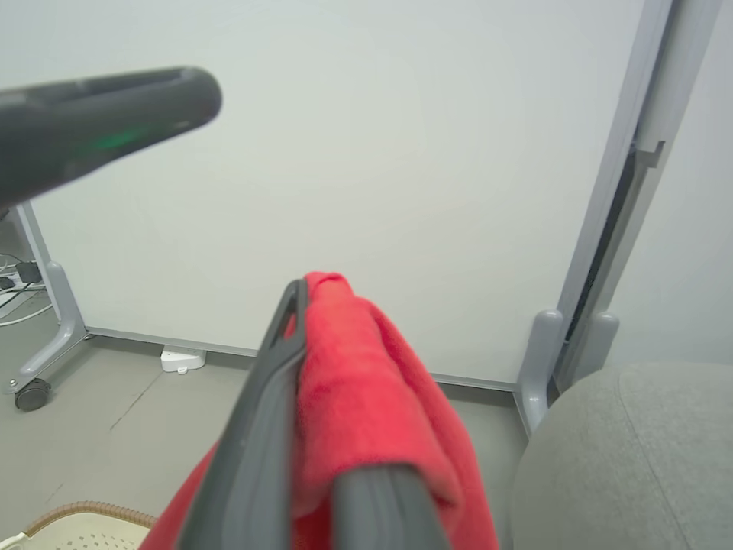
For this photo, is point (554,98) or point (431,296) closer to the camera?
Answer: Point (554,98).
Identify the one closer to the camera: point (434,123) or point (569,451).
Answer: Point (569,451).
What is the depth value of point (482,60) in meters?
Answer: 0.472 m.
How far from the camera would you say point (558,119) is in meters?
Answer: 0.496 m.
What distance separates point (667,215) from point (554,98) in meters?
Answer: 0.228 m.
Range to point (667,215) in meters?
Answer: 0.543 m.
